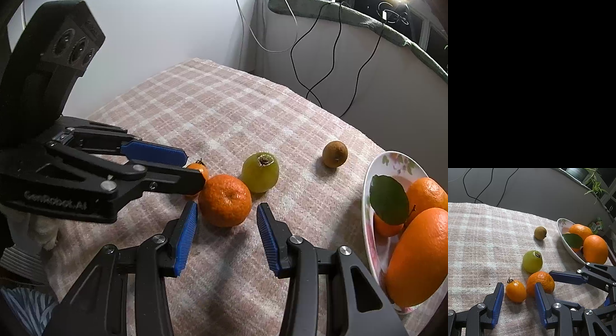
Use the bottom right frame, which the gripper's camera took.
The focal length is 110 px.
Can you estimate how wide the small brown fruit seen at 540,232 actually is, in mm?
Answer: 27
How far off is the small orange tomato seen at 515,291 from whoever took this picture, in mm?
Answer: 123
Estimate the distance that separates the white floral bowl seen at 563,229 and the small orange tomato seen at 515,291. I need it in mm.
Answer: 236
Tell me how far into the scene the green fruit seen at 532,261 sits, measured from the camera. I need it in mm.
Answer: 155
